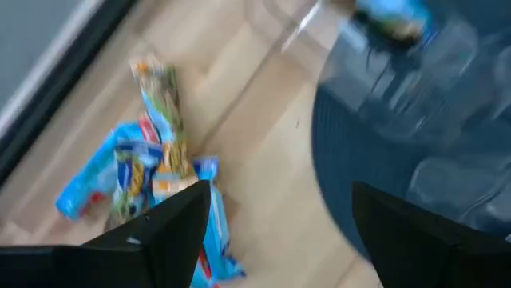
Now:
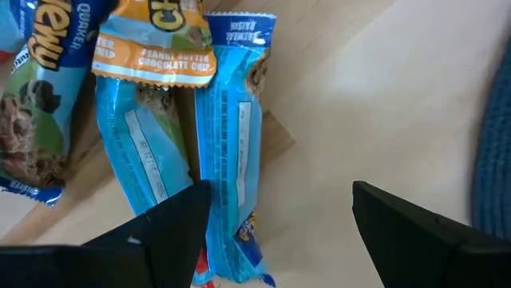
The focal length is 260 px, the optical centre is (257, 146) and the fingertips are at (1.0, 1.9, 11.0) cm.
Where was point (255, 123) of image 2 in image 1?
[219, 200]
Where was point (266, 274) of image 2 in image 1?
[241, 271]
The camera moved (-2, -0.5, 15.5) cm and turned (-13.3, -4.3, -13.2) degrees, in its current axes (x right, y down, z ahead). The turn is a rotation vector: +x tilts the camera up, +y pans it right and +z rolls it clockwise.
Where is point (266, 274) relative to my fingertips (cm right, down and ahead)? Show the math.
In image 1: (241, 271)
Lens distortion: small
With the camera's turn undone = (241, 271) rotated by (13.3, 4.3, 13.2) degrees = (242, 199)
Parallax in y = 199 - 274 = -75 px
Pixels from centre = 199 - 146 = 53 px
Depth = (focal length · move down - pixels from centre · move ahead) / parallax = (260 · (-0.5) - 53 · 15.5) / (-75) = (-130 - 821.5) / (-75) = -951.5 / (-75) = 12.7 cm
Right of the camera = (x - centre x) · depth / focal length = (266 - 257) · 12.7 / 260 = 0.4 cm
Down from the camera = (y - centre y) · depth / focal length = (274 - 146) · 12.7 / 260 = 6.3 cm
From the fingertips = (right, down, depth) - fingertips = (0.4, 6.3, 12.7) - (1.0, 1.9, 11.0) = (-0.6, 4.4, 1.7) cm
Between the fingers? no
